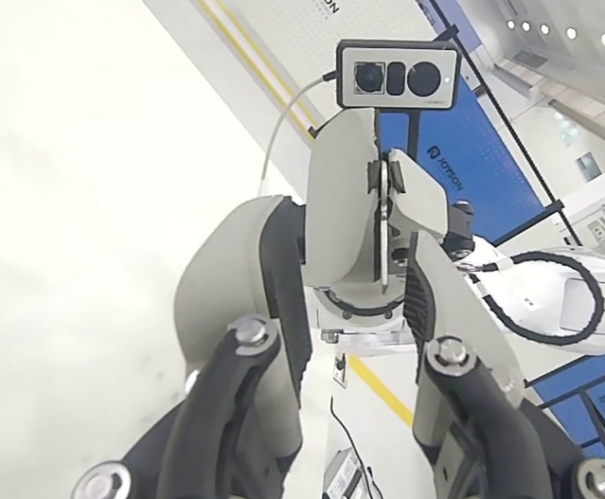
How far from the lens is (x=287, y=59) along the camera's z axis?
9.173 feet

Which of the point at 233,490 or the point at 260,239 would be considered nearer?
the point at 233,490

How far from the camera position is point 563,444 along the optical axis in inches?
2.92

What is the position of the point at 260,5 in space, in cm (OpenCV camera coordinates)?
(-24.4, -142.2, 266.0)

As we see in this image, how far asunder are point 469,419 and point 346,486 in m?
1.565

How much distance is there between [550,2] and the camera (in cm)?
571.4

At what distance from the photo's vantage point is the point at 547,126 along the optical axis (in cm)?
561.2

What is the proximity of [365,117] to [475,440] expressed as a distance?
10.0 centimetres

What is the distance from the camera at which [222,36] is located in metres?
2.702

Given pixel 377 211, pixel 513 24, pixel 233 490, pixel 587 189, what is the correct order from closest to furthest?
pixel 233 490
pixel 377 211
pixel 587 189
pixel 513 24

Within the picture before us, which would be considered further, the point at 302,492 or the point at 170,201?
the point at 170,201

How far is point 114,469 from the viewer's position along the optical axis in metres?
0.077

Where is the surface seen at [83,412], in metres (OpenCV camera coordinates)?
(-0.125, 0.094, 0.276)

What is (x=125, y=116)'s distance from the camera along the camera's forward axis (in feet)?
1.486

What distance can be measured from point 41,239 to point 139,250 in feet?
0.250

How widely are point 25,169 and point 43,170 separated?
0.53 inches

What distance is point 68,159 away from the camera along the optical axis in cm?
36.8
